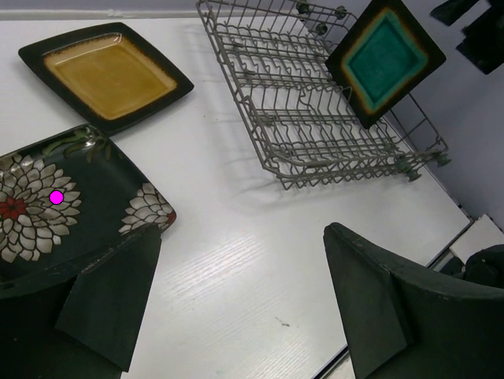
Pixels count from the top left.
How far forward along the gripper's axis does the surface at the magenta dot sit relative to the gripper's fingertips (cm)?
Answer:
15.5cm.
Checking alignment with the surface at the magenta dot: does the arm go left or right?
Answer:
Left.
